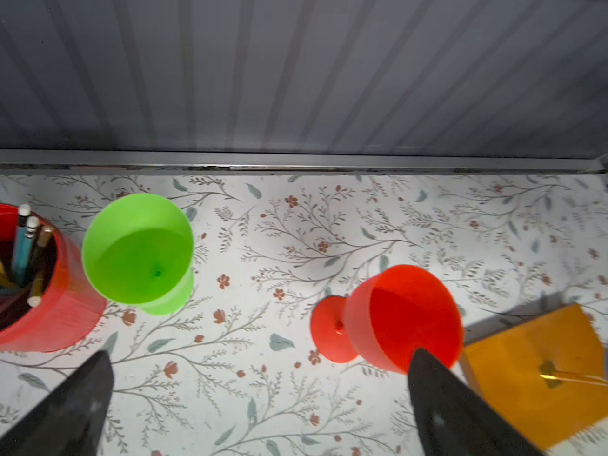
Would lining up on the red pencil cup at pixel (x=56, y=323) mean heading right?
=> Nope
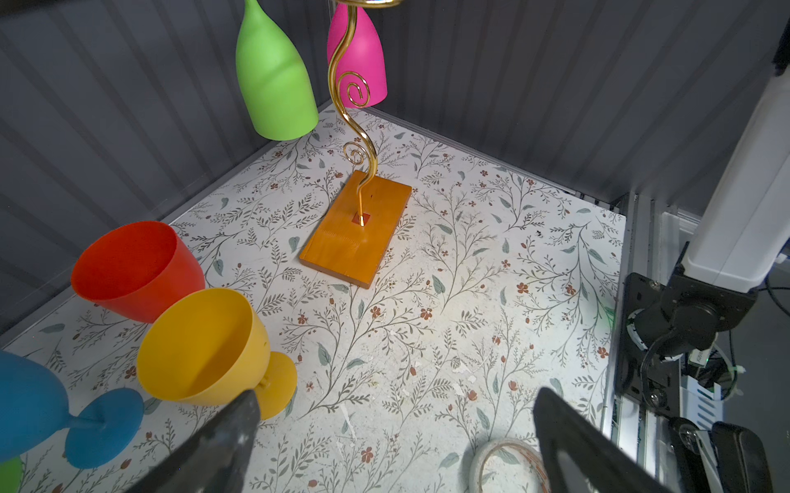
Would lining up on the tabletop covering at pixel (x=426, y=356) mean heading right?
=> Yep
